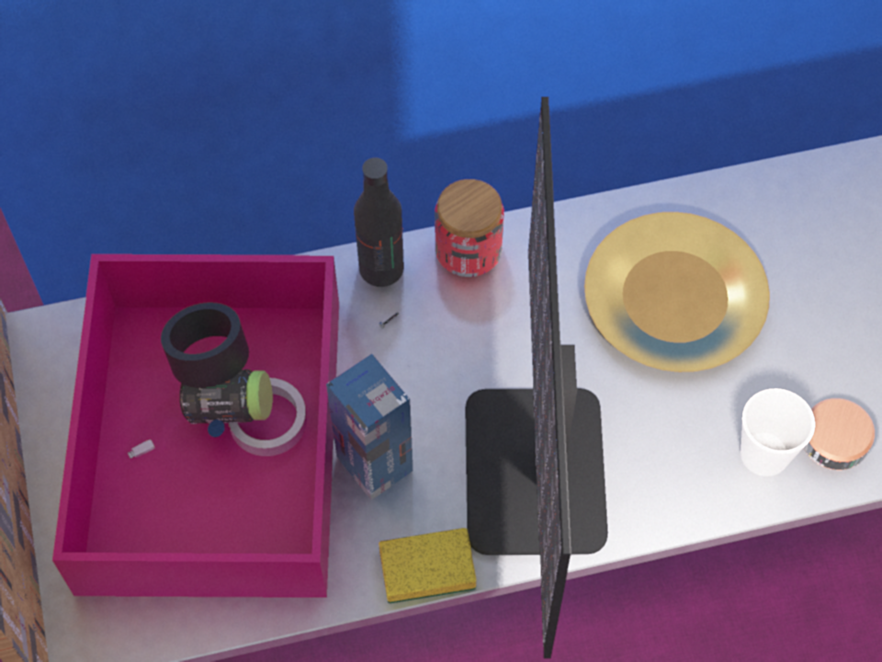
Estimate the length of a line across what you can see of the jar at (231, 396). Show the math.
Physical size ≈ 11.0 cm
Endpoints: (179, 400), (271, 394)
Size in pixels = sqrt((271 - 179)^2 + (400 - 394)^2) = 92 px
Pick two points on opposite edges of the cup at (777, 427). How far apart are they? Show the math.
Physical size ≈ 10.2 cm
Endpoints: (774, 473), (780, 390)
Size in pixels = sqrt((780 - 774)^2 + (473 - 390)^2) = 83 px
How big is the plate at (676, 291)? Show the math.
Physical size ≈ 23.7 cm
Endpoints: (587, 269), (766, 314)
Size in pixels = sqrt((766 - 587)^2 + (314 - 269)^2) = 185 px
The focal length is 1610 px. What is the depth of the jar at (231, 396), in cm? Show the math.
Distance = focal length * physical size / size in pixels = 1610 * 11.0 / 92 = 192.5 cm
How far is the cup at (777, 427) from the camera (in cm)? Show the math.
Distance = focal length * physical size / size in pixels = 1610 * 10.2 / 83 = 197.9 cm
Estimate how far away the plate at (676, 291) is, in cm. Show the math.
Distance = focal length * physical size / size in pixels = 1610 * 23.7 / 185 = 206.3 cm
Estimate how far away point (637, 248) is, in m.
2.128
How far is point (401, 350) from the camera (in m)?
2.066
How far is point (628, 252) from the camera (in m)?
2.124
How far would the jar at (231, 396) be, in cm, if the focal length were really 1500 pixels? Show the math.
Distance = focal length * physical size / size in pixels = 1500 * 11.0 / 92 = 179.3 cm
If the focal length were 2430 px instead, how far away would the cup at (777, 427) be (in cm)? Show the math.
Distance = focal length * physical size / size in pixels = 2430 * 10.2 / 83 = 298.6 cm
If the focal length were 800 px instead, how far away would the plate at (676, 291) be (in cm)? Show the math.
Distance = focal length * physical size / size in pixels = 800 * 23.7 / 185 = 102.5 cm
